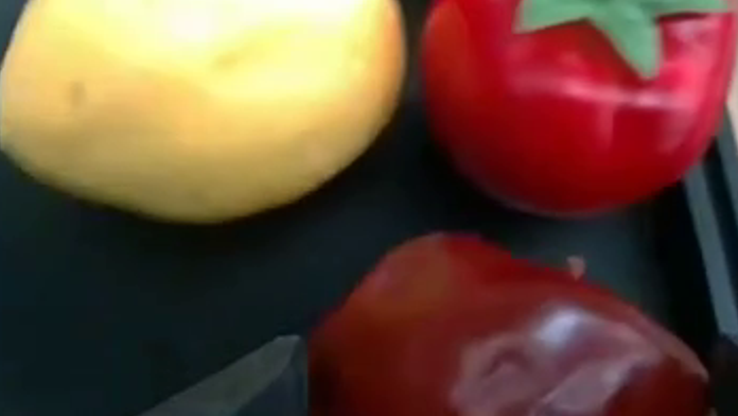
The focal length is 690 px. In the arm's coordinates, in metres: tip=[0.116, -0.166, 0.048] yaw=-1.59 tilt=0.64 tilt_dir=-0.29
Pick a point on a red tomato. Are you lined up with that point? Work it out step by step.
Red tomato: pixel (582, 45)
Where the gripper would land, going straight down: (521, 364)
Offset right in the picture ≈ 0.016 m
Offset up in the picture ≈ 0.062 m
Picture right, in the arm's axes = (cos(yaw), sin(yaw)) = (cos(-1.59), sin(-1.59)) = (-0.019, -1.000)
Picture up, in the arm's axes = (-sin(yaw), cos(yaw)) = (1.000, -0.019)
Move = offset right * picture right + offset up * picture up = 0.016 * (-0.019, -1.000) + 0.062 * (1.000, -0.019) = (0.062, -0.017) m
Goal = tip + move = (0.116, -0.166) + (0.062, -0.017) = (0.178, -0.183) m
Distance to move = sqrt(0.062^2 + (-0.017)^2) = 0.064 m
Lined up (within 0.02 m)? 0.064 >= 0.02, so no
